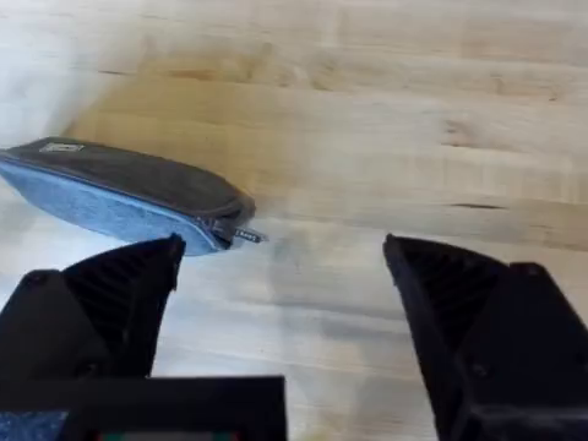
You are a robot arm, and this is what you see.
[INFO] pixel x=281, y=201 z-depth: 46 centimetres
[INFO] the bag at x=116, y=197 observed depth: 38 centimetres
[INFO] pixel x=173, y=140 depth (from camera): 47 centimetres
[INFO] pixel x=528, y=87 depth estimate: 46 centimetres
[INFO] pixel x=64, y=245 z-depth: 48 centimetres
